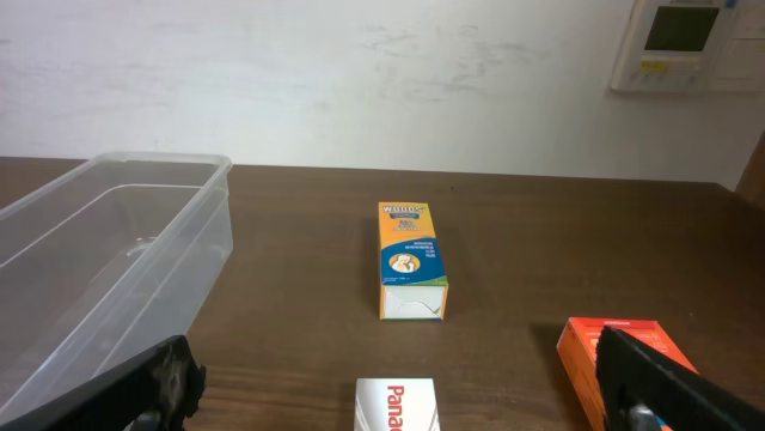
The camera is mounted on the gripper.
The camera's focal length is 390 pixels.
- the box located at column 412, row 273 sideways correction: 3 centimeters right.
- the container located at column 117, row 243 approach-axis distance ahead of gripper: 28 centimeters.
- the container located at column 117, row 243 L/R of the jaws: Left.
- forward reach from fingertips to the box located at column 412, row 273: 21 centimeters.
